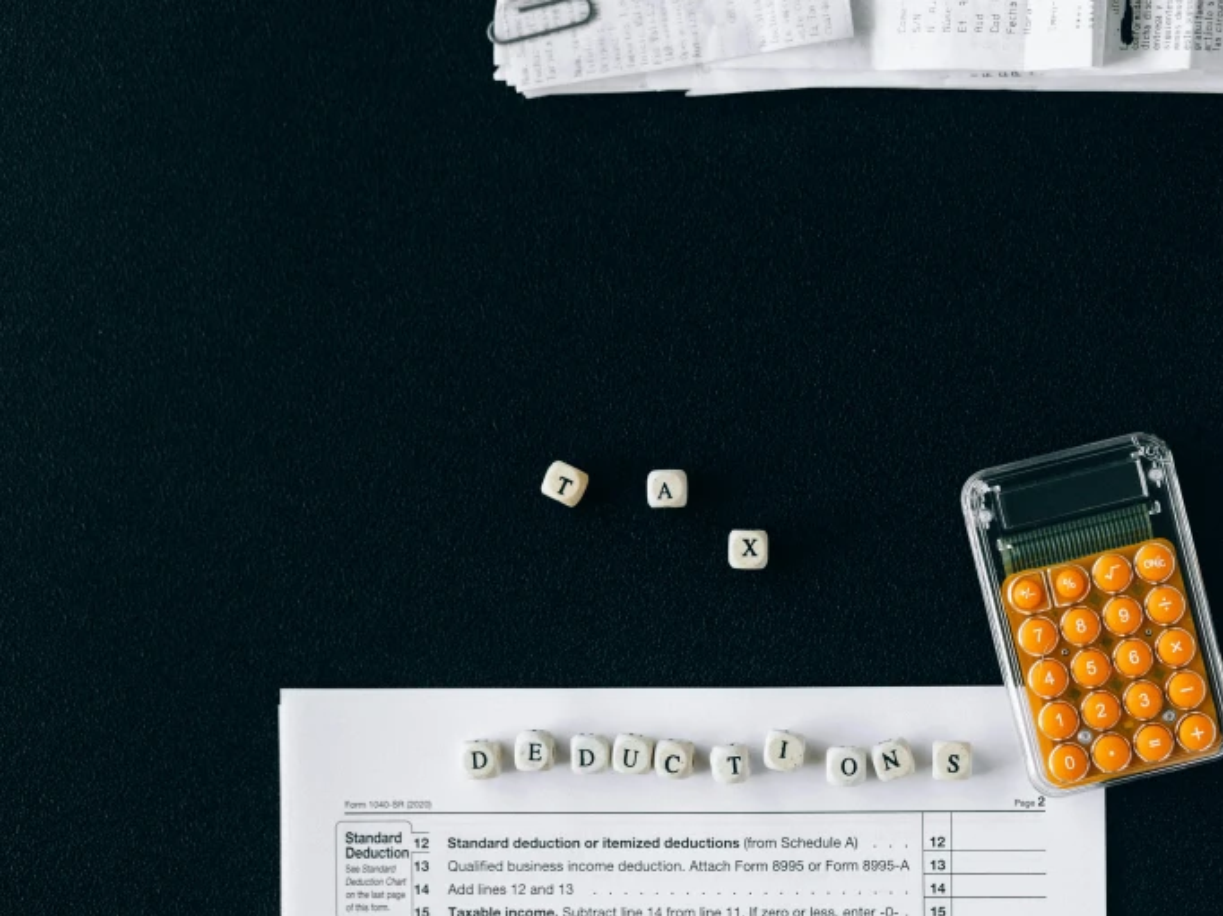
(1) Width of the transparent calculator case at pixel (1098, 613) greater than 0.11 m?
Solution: no
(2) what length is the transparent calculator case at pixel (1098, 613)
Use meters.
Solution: 0.087 m, roughly.
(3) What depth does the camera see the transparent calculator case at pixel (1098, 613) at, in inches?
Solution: Depth: 20.1 in.
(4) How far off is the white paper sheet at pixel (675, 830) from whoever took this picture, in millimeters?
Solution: That's 520 mm.
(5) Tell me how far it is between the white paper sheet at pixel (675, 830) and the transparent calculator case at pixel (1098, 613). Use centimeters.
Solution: 12.5 cm or so.
